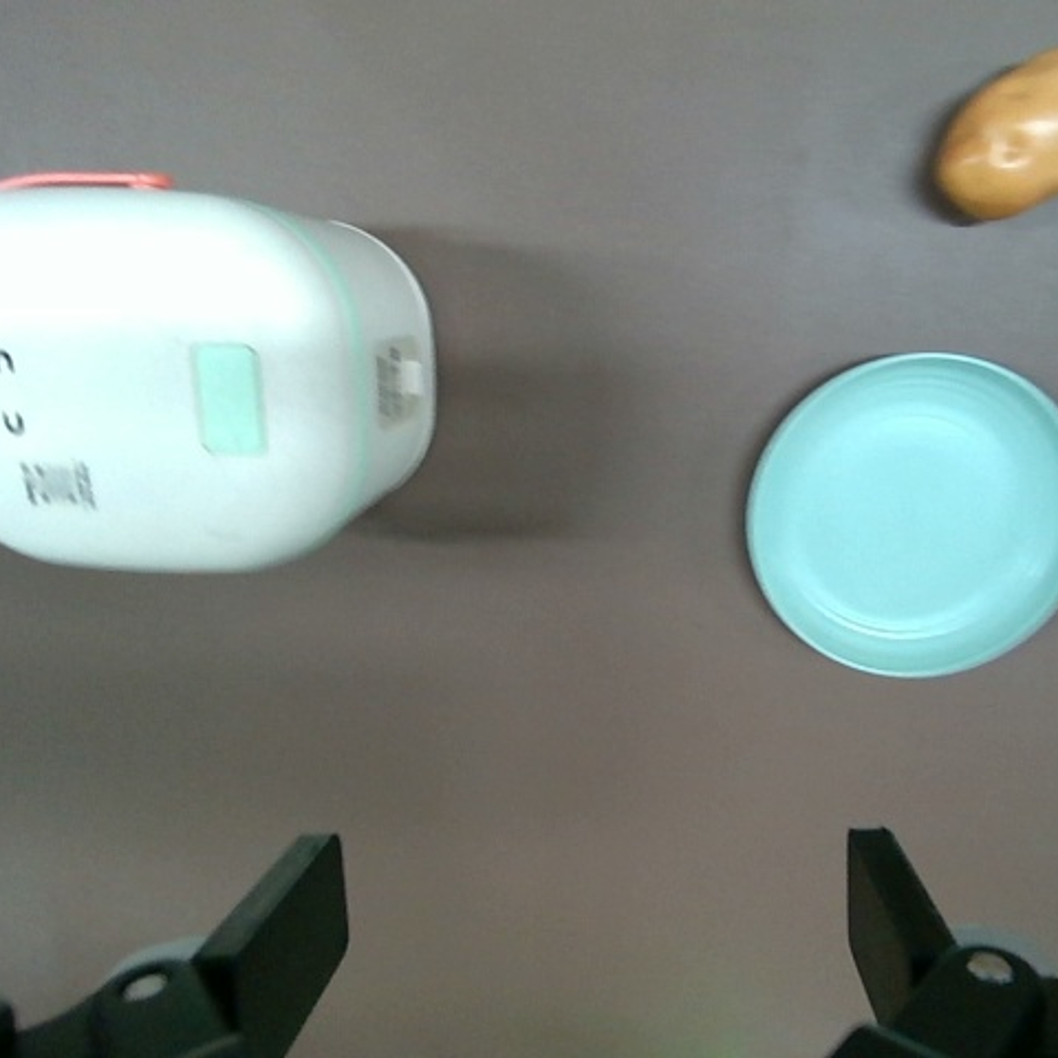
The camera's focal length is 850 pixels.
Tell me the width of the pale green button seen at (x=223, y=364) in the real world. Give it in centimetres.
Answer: Just about 2.5 centimetres.
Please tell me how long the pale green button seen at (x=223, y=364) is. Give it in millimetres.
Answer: It's 44 millimetres long.
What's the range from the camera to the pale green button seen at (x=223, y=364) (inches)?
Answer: Roughly 13.4 inches.
